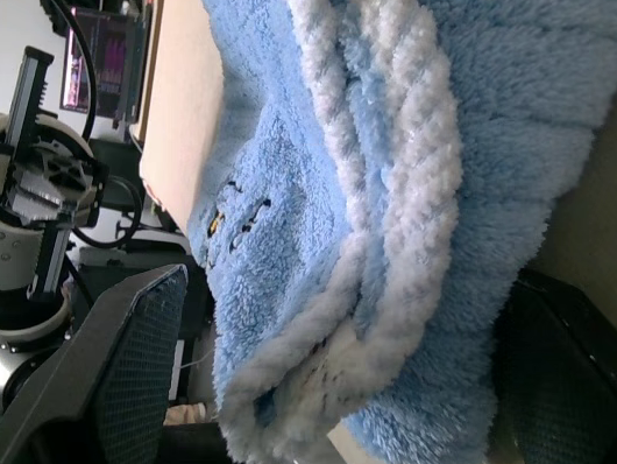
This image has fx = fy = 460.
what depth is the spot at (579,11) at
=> About 68 mm
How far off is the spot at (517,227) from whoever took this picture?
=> About 73 mm
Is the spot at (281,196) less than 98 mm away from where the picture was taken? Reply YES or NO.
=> NO
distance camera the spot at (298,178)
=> About 125 mm
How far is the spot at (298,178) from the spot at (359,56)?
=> About 58 mm
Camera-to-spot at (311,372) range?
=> About 67 mm
